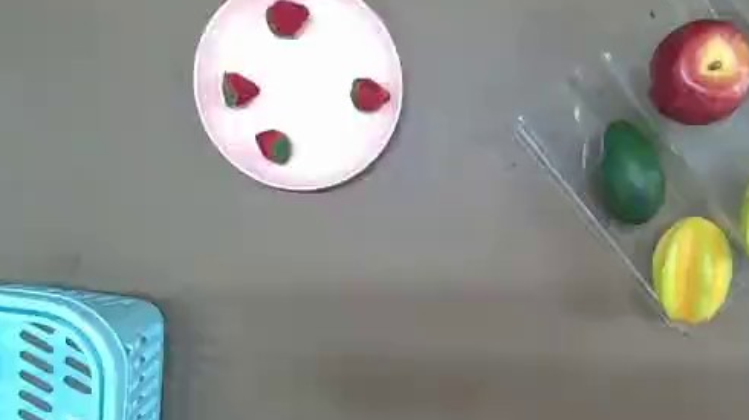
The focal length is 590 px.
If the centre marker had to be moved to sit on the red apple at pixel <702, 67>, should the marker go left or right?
Right.

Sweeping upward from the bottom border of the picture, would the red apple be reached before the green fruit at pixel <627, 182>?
No.

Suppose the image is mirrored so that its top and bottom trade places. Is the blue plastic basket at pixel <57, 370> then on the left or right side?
Left.

